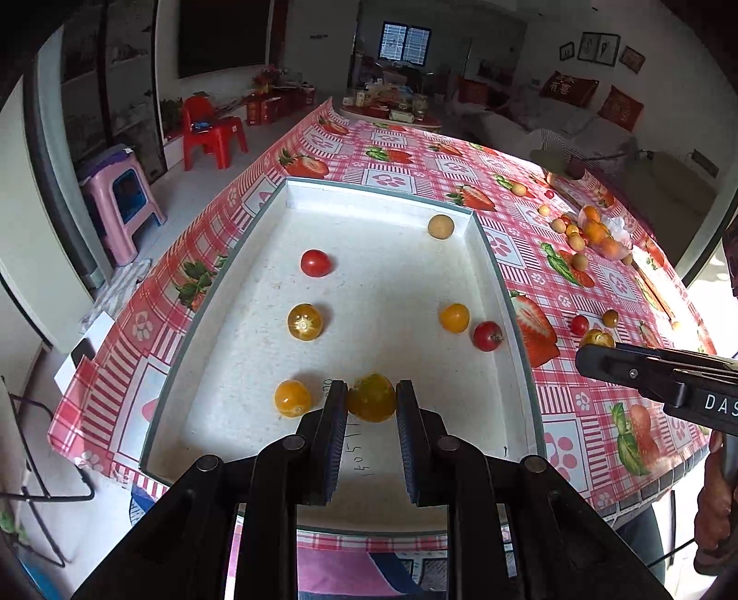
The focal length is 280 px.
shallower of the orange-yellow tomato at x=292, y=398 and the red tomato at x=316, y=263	the orange-yellow tomato
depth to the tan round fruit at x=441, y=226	11.0 inches
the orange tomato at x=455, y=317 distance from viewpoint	7.9 inches
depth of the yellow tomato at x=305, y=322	6.8 inches
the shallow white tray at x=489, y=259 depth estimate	9.3 inches
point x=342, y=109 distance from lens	62.8 inches
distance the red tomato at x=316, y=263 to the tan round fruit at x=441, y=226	5.6 inches
